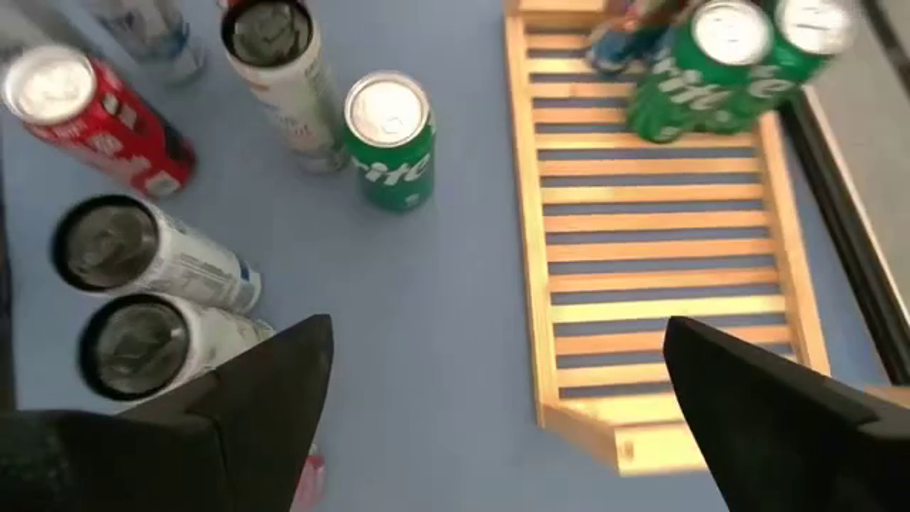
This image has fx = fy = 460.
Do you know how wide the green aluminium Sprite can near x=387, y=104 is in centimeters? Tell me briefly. Close to 5.7 cm.
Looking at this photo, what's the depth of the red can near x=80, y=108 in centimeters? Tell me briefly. The camera is 28.8 cm from the red can near x=80, y=108.
